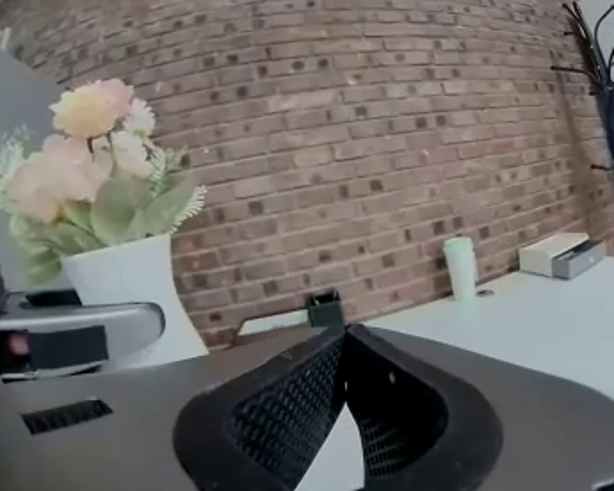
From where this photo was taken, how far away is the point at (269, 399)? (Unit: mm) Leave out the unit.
72

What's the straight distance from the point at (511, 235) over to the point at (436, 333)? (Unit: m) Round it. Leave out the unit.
0.52

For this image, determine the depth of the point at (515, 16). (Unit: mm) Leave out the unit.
705

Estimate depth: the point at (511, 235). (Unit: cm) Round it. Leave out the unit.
82

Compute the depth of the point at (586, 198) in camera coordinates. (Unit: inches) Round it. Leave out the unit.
32

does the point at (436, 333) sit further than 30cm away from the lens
Yes.

